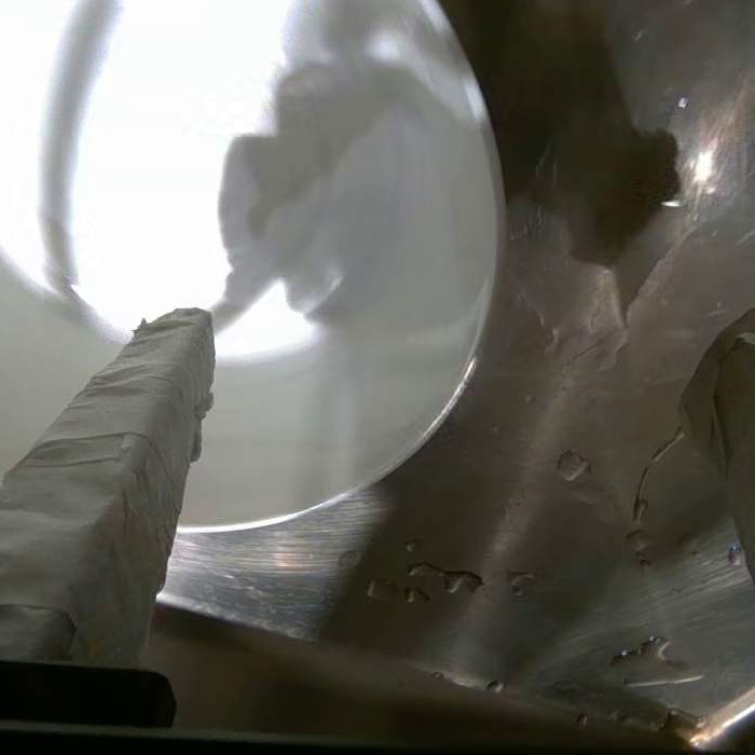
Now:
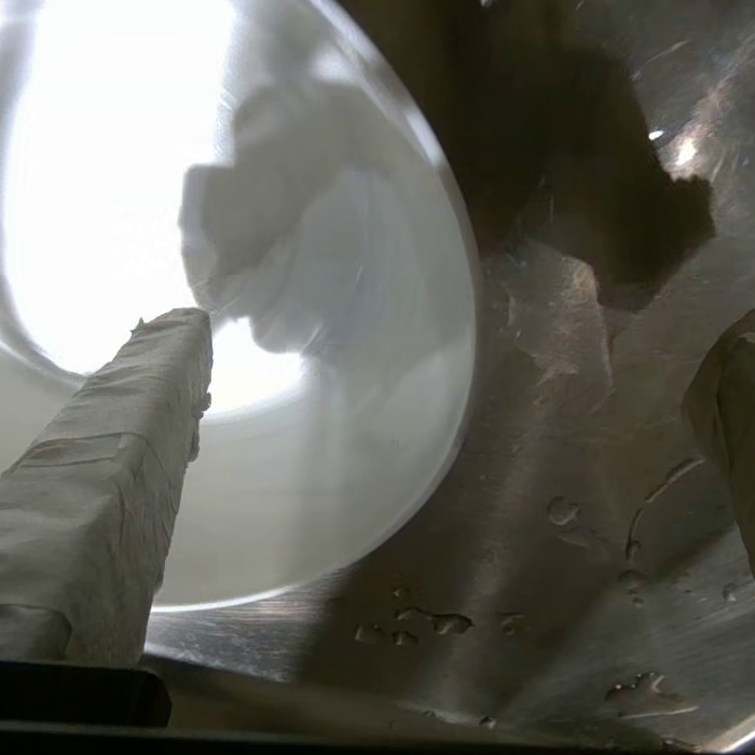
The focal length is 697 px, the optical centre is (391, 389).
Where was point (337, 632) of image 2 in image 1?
[350, 587]
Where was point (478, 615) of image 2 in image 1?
[488, 573]
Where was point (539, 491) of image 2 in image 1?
[550, 445]
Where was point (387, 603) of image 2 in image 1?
[400, 558]
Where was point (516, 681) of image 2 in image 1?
[523, 643]
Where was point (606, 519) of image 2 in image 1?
[615, 475]
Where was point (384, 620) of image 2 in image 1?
[396, 576]
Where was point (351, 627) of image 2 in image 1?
[364, 582]
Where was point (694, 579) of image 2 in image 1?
[700, 541]
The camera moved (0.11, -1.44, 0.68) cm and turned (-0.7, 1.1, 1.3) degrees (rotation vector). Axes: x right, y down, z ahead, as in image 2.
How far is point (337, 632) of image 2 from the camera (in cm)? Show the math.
In image 1: (350, 587)
Lens distortion: small
Corrected for the turn = (350, 587) rotated by (0.7, -1.1, -1.3) degrees = (341, 579)
Parallax in y = 579 - 632 = -53 px
Pixels from centre = 579 - 389 = 190 px
Depth = (focal length * move down - pixels from centre * move ahead) / parallax = (697 * (-1.44) - 190 * 0.68) / (-53) = (-1003.68 - 129.2) / (-53) = -1132.88 / (-53) = 21.4 cm
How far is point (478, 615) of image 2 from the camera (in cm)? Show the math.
In image 1: (488, 573)
Lens distortion: small
Corrected for the turn = (488, 573) rotated by (0.7, -1.1, -1.3) degrees = (478, 561)
Parallax in y = 561 - 615 = -54 px
Pixels from centre = 561 - 389 = 172 px
Depth = (focal length * move down - pixels from centre * move ahead) / parallax = (697 * (-1.44) - 172 * 0.68) / (-54) = (-1003.68 - 116.96) / (-54) = -1120.64 / (-54) = 20.8 cm
